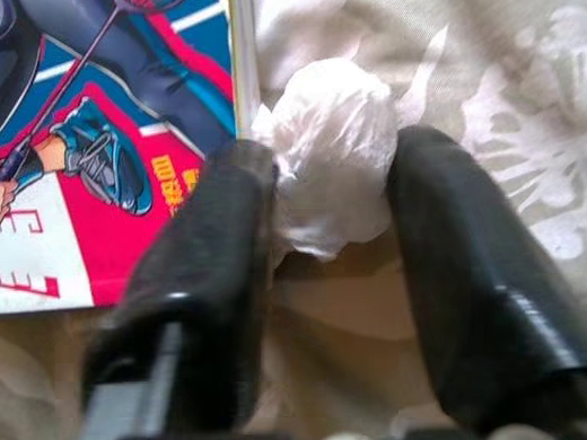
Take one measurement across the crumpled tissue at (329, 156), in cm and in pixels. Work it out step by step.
Physical span ≈ 4.0 cm
Opposite edges: (315, 62), (344, 246)
Span in pixels = √((344 − 315)² + (246 − 62)²) = 186 px
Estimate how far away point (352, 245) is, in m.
0.102
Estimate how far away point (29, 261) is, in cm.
12.7
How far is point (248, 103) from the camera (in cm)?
10.1
